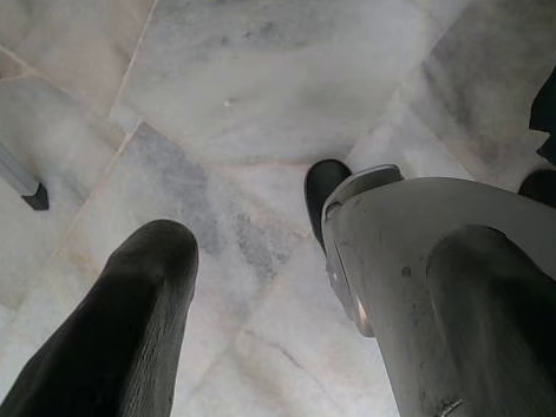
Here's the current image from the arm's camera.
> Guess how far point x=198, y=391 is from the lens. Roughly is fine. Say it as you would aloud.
sixty-two centimetres
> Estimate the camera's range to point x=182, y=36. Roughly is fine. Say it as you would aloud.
fifty-eight centimetres
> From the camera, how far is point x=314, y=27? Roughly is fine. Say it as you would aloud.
fifty-seven centimetres
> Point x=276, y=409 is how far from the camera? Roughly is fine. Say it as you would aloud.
sixty-one centimetres
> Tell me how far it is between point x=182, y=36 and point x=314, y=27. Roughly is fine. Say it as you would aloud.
sixteen centimetres
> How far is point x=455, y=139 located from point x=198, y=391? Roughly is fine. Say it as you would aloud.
forty-six centimetres
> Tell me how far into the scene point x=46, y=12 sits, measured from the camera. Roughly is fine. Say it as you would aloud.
fifty-eight centimetres
